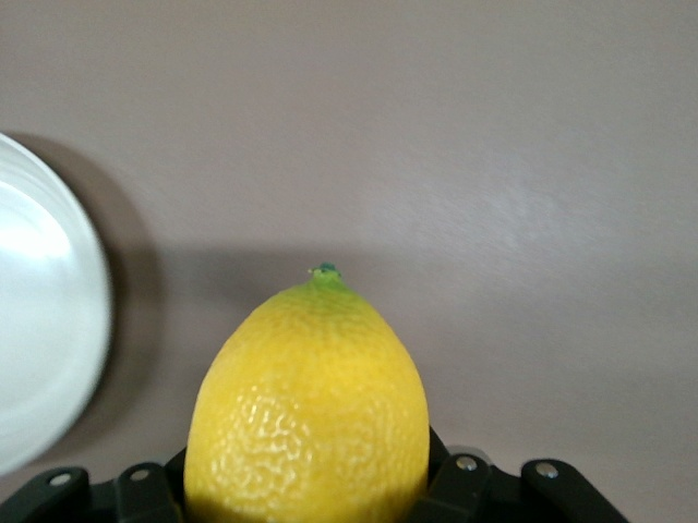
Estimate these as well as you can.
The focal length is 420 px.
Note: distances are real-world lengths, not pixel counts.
Q1. How far would I have to move to get from the spot at pixel (96, 219) to the spot at pixel (577, 326) in a straight line?
A1. 0.281 metres.

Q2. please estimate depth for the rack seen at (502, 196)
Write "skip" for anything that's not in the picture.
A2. skip

Q3. Please report the distance between the lens and the lemon seen at (309, 403). Write "skip" for anything that's not in the picture.
A3. 0.092 metres.

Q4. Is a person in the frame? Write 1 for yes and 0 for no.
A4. 0

